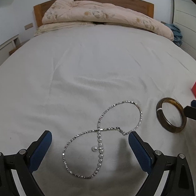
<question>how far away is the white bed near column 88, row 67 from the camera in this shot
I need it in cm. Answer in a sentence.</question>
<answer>The z-distance from the camera to the white bed near column 88, row 67 is 23.8 cm.</answer>
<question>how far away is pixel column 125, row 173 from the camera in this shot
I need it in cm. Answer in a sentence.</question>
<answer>The z-distance from the camera to pixel column 125, row 173 is 9.5 cm.</answer>
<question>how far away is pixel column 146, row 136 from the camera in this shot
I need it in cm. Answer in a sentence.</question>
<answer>The z-distance from the camera to pixel column 146, row 136 is 12.8 cm.</answer>
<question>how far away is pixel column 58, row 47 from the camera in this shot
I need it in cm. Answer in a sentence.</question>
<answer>The z-distance from the camera to pixel column 58, row 47 is 36.7 cm.</answer>
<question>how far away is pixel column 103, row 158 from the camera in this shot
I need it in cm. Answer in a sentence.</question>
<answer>The z-distance from the camera to pixel column 103, row 158 is 10.9 cm.</answer>
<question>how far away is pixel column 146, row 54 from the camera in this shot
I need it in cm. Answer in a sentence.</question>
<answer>The z-distance from the camera to pixel column 146, row 54 is 32.5 cm.</answer>
